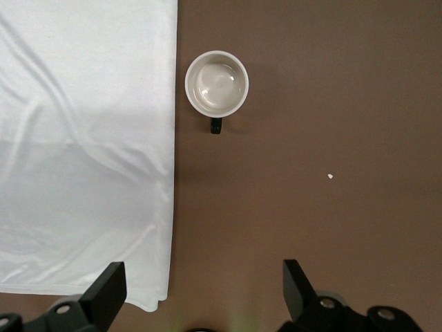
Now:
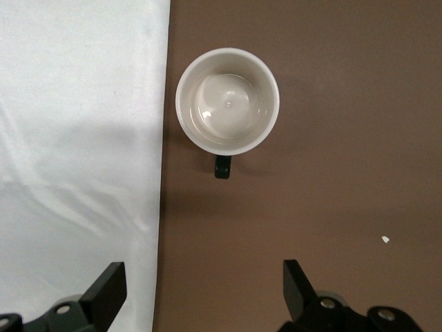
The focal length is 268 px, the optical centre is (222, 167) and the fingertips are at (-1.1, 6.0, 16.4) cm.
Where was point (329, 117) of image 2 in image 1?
[288, 91]
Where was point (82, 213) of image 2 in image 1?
[121, 164]
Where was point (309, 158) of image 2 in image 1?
[275, 120]
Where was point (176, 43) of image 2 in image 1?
[182, 44]
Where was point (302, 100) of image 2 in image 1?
[269, 80]
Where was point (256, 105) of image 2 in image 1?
[238, 84]
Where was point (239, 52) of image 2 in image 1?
[223, 53]
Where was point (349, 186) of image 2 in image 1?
[303, 139]
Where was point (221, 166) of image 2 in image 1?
[214, 125]
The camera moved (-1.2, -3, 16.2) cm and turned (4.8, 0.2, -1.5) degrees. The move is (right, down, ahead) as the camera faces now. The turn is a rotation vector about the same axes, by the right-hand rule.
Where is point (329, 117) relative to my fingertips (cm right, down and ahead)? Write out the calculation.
Match in image 1: (288, 91)
Lens distortion: small
With the camera's turn undone = (288, 91) rotated by (-4.8, -0.2, 1.5) degrees = (287, 116)
Shift in x = 287 − 329 = -42 px
Pixels from centre = 287 − 222 = 65 px
Depth = (focal length × move right − pixels from centre × move ahead) / shift = (268 × (-1.2) − 65 × 16.2) / (-42) = (-321.6 − 1053) / (-42) = -1374.6 / (-42) = 32.7 cm
Right of the camera = (x − centre x) × depth / focal length = (329 − 222) × 32.7 / 268 = 13.1 cm
Down from the camera = (y − centre y) × depth / focal length = (117 − 167) × 32.7 / 268 = -6.1 cm
Offset = (right, down, depth) − fingertips = (13.1, -6.1, 32.7) − (-1.1, 6.0, 16.4) = (14.2, -12.1, 16.3) cm
Would the fingertips close on that exact spot? no
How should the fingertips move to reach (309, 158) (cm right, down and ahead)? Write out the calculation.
Match in image 1: (275, 120)
Lens distortion: small
With the camera's turn undone = (275, 120) rotated by (-4.8, -0.2, 1.5) degrees = (274, 144)
Shift in x = 274 − 309 = -35 px
Pixels from centre = 274 − 222 = 52 px
Depth = (focal length × move right − pixels from centre × move ahead) / shift = (268 × (-1.2) − 52 × 16.2) / (-35) = (-321.6 − 842.4) / (-35) = -1164 / (-35) = 33.3 cm
Right of the camera = (x − centre x) × depth / focal length = (309 − 222) × 33.3 / 268 = 10.8 cm
Down from the camera = (y − centre y) × depth / focal length = (158 − 167) × 33.3 / 268 = -1.1 cm
Offset = (right, down, depth) − fingertips = (10.8, -1.1, 33.3) − (-1.1, 6.0, 16.4) = (11.9, -7.1, 16.9) cm
Would the fingertips close on that exact spot? no
